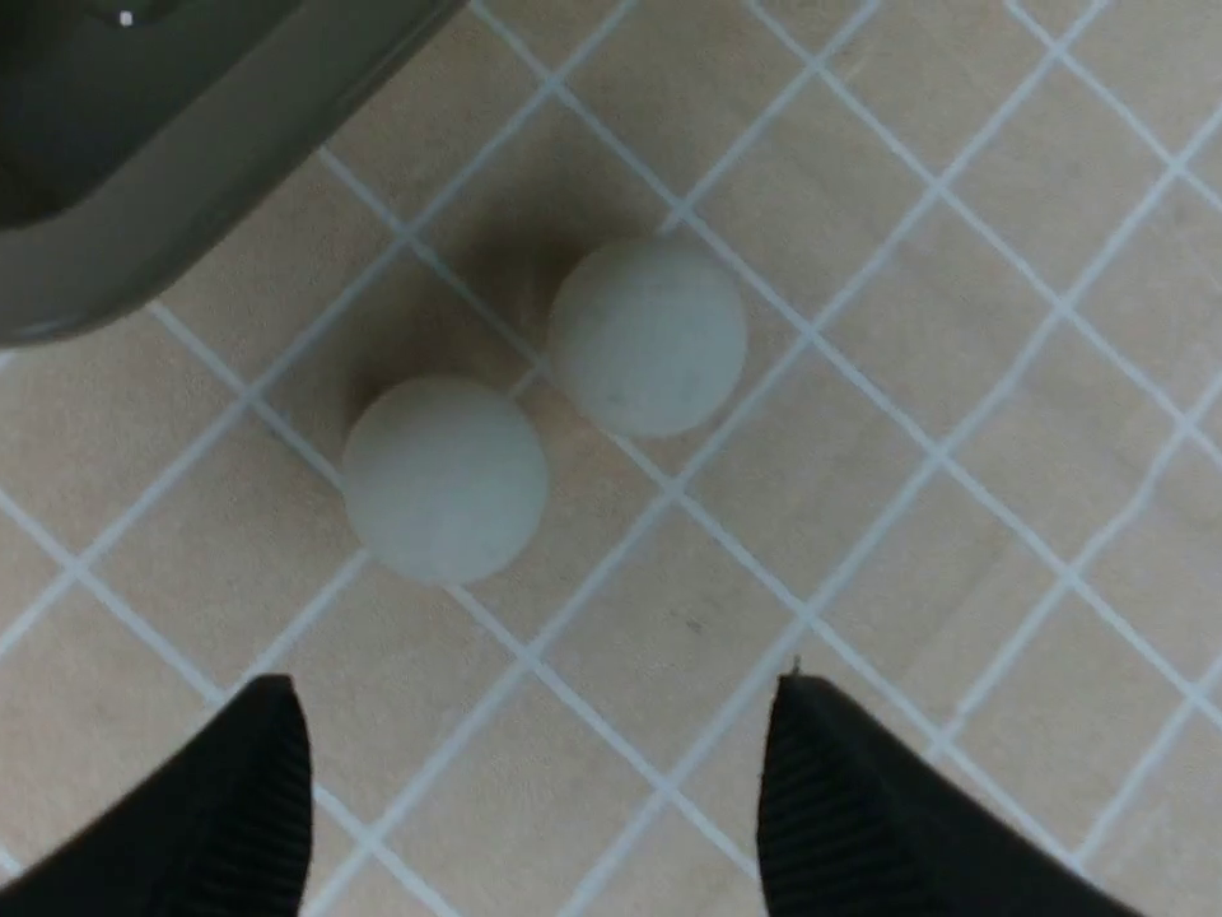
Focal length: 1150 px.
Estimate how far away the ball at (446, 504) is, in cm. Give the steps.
True size: about 3.9 cm
Edges: (446, 377), (446, 583)
Size in the image = 583 - 377 = 206 px
Distance from the camera = focal length * true size / size in the image = 1150 * 3.9 / 206 = 21.8 cm
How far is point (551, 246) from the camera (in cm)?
25.4
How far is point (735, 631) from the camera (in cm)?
24.8
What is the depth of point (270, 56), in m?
0.158
